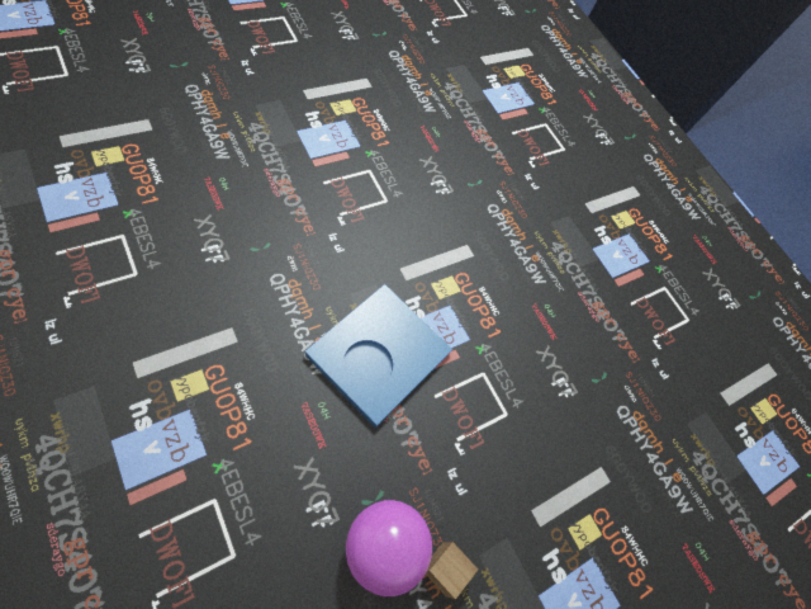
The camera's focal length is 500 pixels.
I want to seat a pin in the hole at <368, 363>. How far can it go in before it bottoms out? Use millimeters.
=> 7
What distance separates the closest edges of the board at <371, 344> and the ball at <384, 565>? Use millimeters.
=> 68
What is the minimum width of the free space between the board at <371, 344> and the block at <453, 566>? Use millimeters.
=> 113
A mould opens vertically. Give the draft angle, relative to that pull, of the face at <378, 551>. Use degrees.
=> 65
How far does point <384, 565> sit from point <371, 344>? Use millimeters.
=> 199
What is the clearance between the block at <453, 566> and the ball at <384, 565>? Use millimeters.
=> 4
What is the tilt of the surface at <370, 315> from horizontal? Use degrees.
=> 0
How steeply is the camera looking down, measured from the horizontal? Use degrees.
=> 62
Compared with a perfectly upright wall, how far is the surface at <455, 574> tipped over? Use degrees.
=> 90
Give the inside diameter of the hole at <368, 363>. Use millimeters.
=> 48
